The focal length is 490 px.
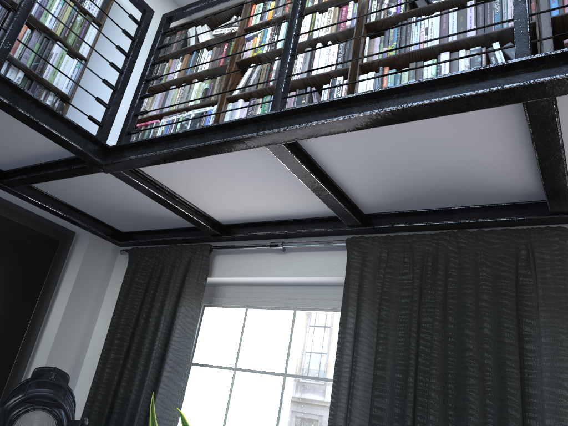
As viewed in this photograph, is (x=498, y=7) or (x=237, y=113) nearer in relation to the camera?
(x=498, y=7)

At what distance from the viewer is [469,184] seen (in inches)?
78.8

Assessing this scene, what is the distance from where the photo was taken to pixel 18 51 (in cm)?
264

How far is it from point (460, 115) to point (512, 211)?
71 centimetres

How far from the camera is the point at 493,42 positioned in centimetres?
232

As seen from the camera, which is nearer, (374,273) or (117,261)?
(374,273)

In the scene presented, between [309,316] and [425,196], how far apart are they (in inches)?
35.7

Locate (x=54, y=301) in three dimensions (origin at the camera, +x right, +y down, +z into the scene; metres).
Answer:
(-1.45, 0.68, 3.10)

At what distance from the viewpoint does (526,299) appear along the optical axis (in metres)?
1.90

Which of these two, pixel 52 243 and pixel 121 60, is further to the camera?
pixel 121 60

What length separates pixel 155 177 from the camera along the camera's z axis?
2447 millimetres

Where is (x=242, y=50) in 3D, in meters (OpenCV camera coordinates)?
(-0.27, -0.95, 3.26)

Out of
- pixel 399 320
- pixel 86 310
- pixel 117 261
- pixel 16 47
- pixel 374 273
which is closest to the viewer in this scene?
pixel 399 320

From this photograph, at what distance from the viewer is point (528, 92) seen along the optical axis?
4.41 feet

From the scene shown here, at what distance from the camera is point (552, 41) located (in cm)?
209

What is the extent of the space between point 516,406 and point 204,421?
1.61 metres

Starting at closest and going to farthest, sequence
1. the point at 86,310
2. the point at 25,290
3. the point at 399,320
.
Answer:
the point at 399,320 → the point at 25,290 → the point at 86,310

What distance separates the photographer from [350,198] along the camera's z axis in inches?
90.5

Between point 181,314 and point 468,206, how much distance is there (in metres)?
1.59

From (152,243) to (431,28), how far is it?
2.10 m

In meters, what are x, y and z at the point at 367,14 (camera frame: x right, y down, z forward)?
(0.31, -0.66, 1.82)

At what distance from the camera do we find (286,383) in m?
2.47

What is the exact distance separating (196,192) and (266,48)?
45.7 inches
